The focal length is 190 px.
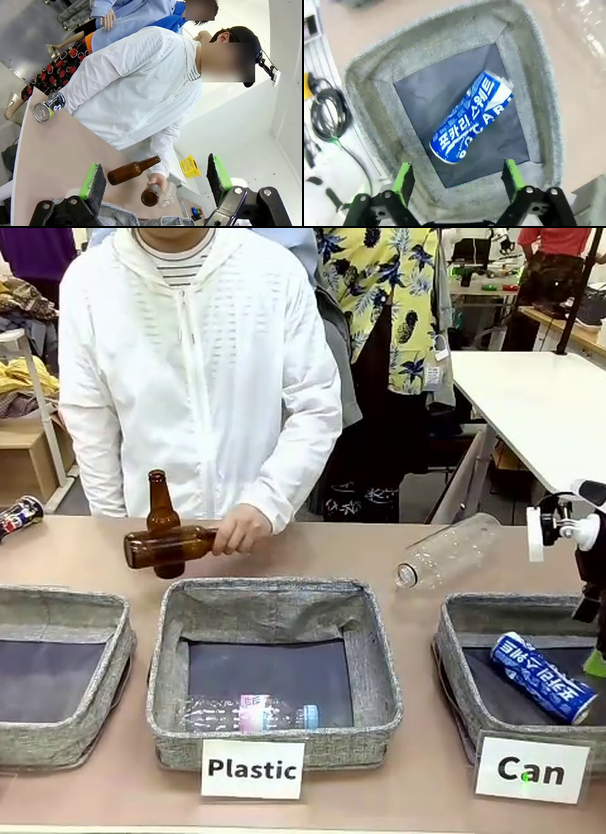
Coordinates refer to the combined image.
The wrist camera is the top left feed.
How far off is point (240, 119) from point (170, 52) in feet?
8.564

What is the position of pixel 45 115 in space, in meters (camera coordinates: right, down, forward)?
(-0.265, 0.006, 0.437)

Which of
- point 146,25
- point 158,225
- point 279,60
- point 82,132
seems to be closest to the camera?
point 158,225

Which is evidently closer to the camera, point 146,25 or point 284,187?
point 146,25

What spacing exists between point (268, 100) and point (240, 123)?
0.593 metres

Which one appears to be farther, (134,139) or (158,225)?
(134,139)

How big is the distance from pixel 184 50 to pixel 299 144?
3.069 meters

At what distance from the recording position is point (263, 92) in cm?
250.3

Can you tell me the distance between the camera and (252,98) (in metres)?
2.552

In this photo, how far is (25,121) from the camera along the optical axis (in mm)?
402

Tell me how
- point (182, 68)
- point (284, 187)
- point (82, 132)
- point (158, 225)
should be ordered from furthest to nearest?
1. point (284, 187)
2. point (182, 68)
3. point (82, 132)
4. point (158, 225)

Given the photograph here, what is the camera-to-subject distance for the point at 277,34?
1.741 metres

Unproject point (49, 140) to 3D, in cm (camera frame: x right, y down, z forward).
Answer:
(-26.8, 7.2, 45.8)

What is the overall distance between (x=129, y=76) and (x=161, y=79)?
0.117 m

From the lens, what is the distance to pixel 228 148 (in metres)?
3.461

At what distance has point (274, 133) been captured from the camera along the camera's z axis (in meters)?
3.328

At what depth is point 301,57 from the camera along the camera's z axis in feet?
5.142

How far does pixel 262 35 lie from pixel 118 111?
384.0 centimetres

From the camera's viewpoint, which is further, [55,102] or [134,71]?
[134,71]

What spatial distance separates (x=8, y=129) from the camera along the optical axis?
3.853ft

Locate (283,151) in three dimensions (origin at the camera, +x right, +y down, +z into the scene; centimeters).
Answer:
(268.5, 78.7, 321.2)

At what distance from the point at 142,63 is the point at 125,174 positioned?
0.381 meters

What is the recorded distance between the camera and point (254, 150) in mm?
3486
